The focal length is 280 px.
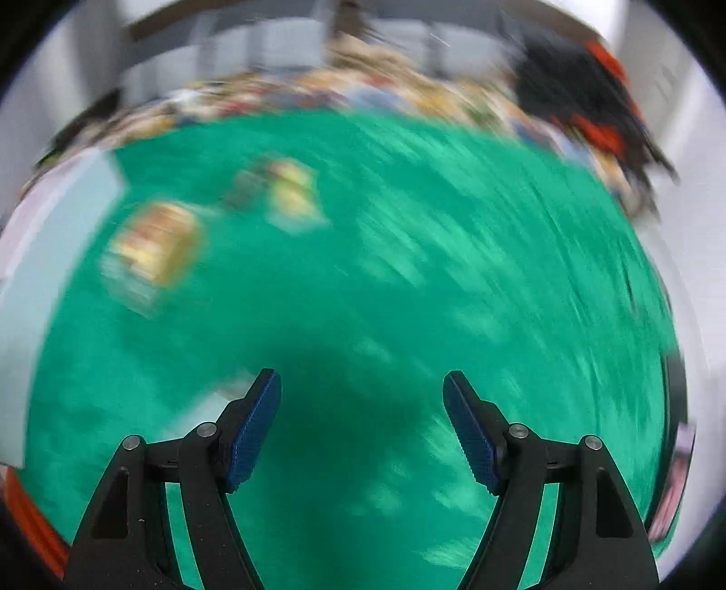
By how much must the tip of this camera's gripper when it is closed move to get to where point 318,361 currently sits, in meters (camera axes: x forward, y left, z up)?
(0.065, 0.031, -0.007)

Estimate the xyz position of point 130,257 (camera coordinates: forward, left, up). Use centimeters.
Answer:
(19.5, 21.5, 4.0)

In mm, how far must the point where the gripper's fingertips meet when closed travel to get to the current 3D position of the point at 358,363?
66

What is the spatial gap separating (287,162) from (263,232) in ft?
0.35

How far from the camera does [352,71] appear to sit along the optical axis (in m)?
0.79

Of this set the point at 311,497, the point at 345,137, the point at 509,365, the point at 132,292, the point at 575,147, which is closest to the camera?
the point at 311,497

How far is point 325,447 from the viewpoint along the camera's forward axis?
165 millimetres

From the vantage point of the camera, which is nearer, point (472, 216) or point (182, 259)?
point (182, 259)

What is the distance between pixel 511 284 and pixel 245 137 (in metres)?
0.42

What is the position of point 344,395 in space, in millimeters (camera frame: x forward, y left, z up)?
(183, 11, -65)

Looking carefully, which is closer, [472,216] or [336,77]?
[472,216]

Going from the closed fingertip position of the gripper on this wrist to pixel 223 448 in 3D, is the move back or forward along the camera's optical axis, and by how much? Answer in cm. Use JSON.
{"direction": "back", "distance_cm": 6.2}

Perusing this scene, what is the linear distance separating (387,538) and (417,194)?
314mm

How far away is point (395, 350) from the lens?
200 millimetres

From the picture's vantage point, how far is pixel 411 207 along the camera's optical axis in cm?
27.6

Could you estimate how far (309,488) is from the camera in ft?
0.49

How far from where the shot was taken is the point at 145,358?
0.19 metres

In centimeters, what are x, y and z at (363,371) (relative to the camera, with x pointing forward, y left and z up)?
(19.2, -0.2, -4.9)

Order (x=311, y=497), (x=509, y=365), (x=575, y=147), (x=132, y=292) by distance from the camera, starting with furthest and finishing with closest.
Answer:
1. (x=575, y=147)
2. (x=132, y=292)
3. (x=509, y=365)
4. (x=311, y=497)

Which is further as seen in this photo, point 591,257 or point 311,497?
point 591,257

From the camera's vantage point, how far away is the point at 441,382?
0.19 metres

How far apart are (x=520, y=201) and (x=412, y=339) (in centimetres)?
24.4

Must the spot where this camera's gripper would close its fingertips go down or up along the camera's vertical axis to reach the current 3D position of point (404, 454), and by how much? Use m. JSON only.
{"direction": "down", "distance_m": 0.065}

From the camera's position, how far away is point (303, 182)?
0.29 metres

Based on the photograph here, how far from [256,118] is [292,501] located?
21.21 inches

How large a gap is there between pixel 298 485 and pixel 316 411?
54 millimetres

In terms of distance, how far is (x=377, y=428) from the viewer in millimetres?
172
